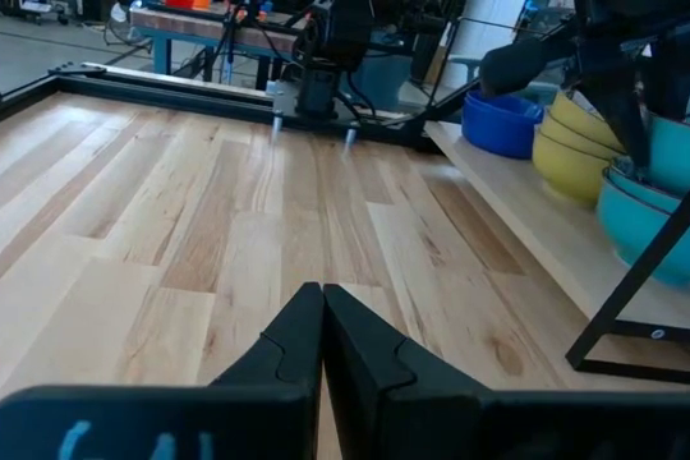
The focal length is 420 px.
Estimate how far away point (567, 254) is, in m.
0.32
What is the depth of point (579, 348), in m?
0.27
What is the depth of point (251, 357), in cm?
6.6
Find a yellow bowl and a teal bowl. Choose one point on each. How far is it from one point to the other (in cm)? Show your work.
Yellow bowl: at (570, 170), depth ≈ 38.2 cm
Teal bowl: at (672, 168), depth ≈ 25.9 cm
Gap in the image plane ≈ 2.6 cm
Depth gap = 38.2 − 25.9 = 12.3 cm
Distance = √(gap in the image plane² + depth gap²) = √(2.6² + 12.3²) = 12.6 cm
